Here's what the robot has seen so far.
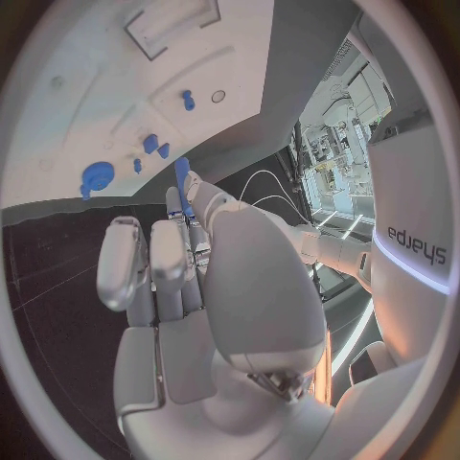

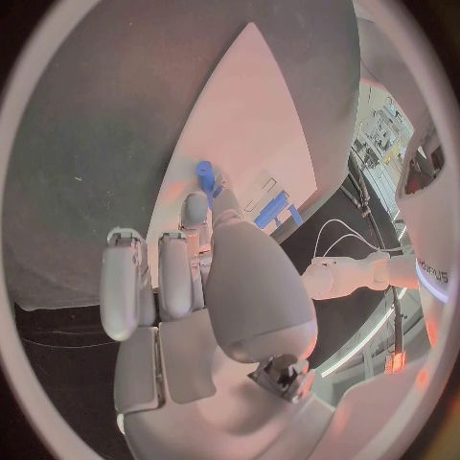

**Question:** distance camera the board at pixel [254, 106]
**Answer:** 0.088 meters

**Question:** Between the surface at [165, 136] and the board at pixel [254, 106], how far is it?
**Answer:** 0.074 meters

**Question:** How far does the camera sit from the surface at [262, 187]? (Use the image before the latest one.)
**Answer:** 0.689 meters

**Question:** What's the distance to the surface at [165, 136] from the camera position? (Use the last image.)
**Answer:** 0.081 meters

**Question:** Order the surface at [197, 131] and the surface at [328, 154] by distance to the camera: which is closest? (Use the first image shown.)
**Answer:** the surface at [197, 131]

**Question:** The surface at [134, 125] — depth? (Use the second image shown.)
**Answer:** 0.062 meters

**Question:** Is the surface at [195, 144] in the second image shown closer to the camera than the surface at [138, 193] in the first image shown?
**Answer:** yes

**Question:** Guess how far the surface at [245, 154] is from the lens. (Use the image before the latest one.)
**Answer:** 0.483 meters

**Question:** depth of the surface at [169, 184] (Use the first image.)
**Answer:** 0.421 meters

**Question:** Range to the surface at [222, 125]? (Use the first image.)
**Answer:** 0.240 meters

